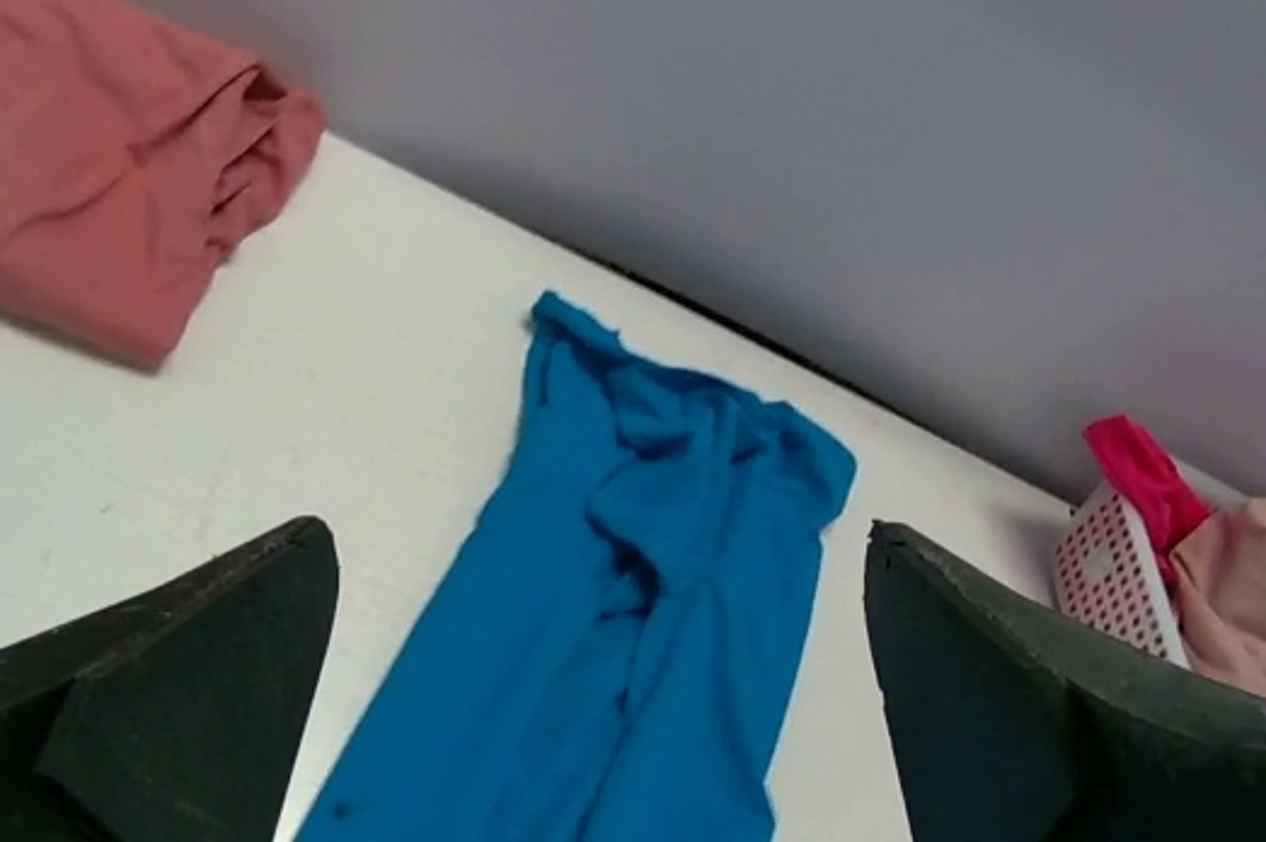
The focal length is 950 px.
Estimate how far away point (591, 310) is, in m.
0.67
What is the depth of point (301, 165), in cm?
59.5
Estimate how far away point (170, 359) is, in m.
0.49
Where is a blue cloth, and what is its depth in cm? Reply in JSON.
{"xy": [538, 831], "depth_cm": 43.2}
